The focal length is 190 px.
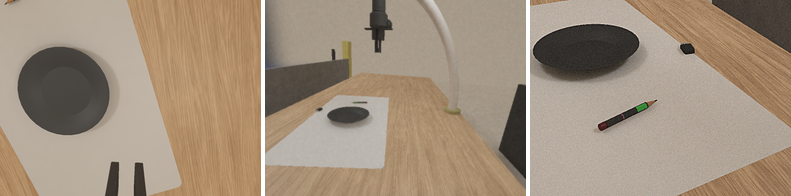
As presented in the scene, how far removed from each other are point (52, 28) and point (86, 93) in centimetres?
14.3

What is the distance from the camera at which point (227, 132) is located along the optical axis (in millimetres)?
443

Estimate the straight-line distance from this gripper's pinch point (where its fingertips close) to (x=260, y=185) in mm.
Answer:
523

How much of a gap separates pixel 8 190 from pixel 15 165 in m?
0.078

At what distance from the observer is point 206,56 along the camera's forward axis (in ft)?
1.299

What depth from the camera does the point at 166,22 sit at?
1.238 ft

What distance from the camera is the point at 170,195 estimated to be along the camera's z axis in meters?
0.487

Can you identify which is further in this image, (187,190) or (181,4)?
(187,190)

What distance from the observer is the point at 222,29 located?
382 mm

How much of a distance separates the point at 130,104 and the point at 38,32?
235 mm

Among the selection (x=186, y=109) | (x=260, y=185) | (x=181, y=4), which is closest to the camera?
(x=181, y=4)

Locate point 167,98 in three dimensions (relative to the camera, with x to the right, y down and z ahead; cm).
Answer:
(8.2, 0.0, 41.8)

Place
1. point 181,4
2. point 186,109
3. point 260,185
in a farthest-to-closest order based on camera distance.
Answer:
point 260,185, point 186,109, point 181,4

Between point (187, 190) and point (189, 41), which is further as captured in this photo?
point (187, 190)

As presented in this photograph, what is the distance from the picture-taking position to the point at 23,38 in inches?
14.96

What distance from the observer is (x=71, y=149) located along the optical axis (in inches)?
17.61

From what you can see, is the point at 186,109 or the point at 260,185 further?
the point at 260,185

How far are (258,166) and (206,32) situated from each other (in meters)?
0.351

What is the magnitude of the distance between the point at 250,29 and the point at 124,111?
12.11 inches

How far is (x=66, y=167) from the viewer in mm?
460

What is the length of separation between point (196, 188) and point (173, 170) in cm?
8.2

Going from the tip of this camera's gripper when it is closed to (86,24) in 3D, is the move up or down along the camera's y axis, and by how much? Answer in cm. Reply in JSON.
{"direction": "up", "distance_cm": 19.2}

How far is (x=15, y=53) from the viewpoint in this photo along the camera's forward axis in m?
0.388

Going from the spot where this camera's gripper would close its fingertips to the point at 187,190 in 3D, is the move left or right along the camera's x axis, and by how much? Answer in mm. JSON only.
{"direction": "right", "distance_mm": 147}

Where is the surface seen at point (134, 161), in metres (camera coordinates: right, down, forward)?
(0.008, 0.153, 0.459)

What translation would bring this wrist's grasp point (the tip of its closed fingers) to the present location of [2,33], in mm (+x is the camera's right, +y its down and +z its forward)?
(-249, -176, 258)

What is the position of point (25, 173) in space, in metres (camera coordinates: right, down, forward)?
(-0.255, 0.181, 0.462)
